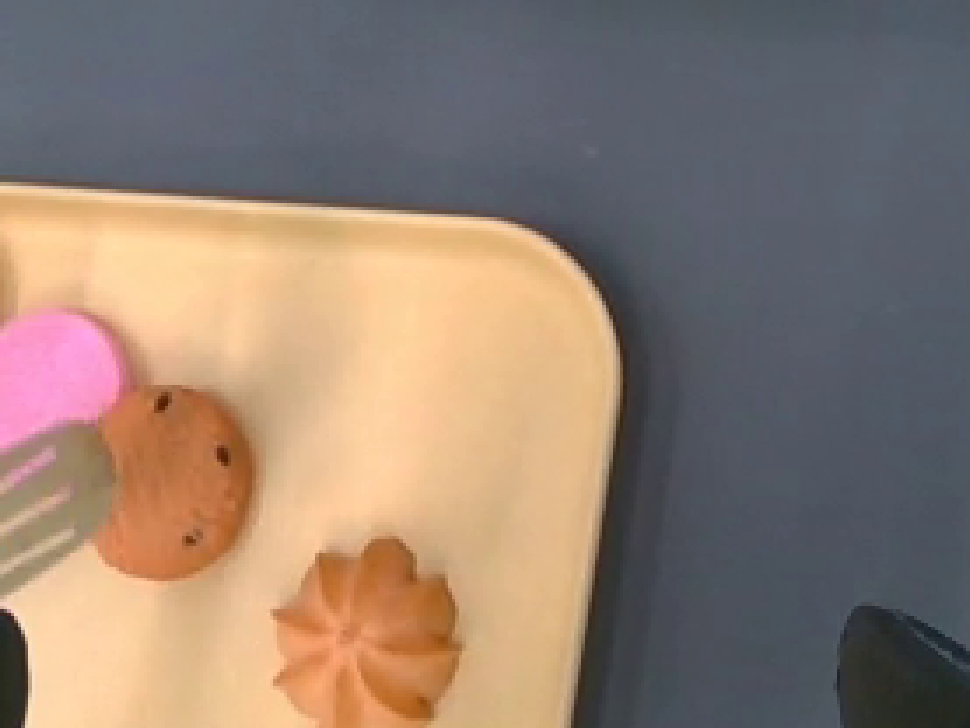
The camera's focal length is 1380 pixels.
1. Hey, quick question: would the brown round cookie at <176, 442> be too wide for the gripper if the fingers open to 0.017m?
yes
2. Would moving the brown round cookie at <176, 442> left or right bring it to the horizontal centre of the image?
right
